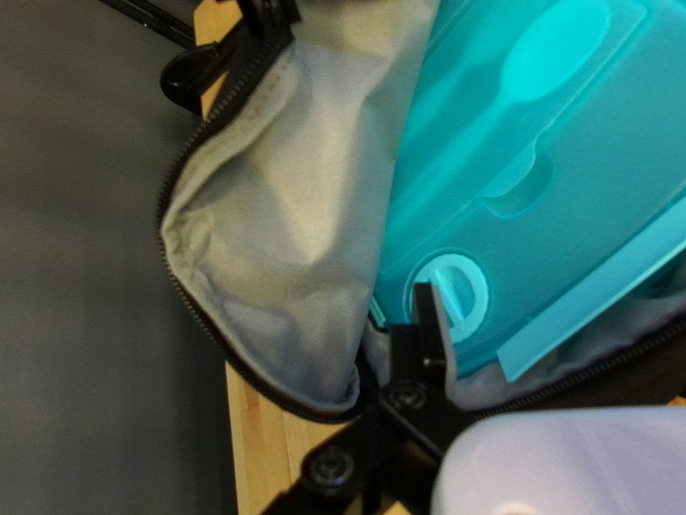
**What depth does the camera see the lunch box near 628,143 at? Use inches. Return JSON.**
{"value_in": 7.4}

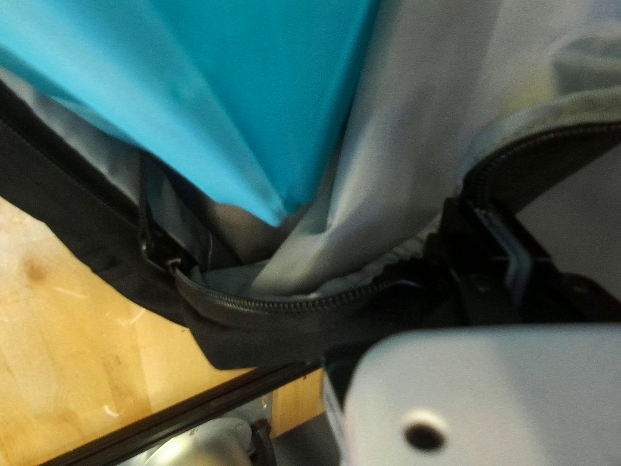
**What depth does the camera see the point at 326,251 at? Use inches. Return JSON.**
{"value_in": 6.0}

